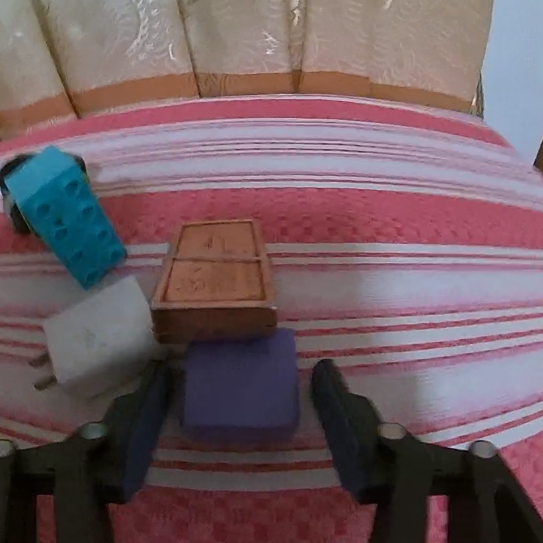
### In the real world, how wide is the purple block located at [240, 385]? [inches]
1.5

### Estimate the distance that separates the pink-and-white striped cloth located at [430, 264] and the purple block located at [240, 385]. [inches]
5.0

### quick check: the purple block located at [240, 385] or the pink-and-white striped cloth closer to cam?
purple block

### Give the depth of the blue block located at [52, 194] relative to the camera. [inches]
4.7

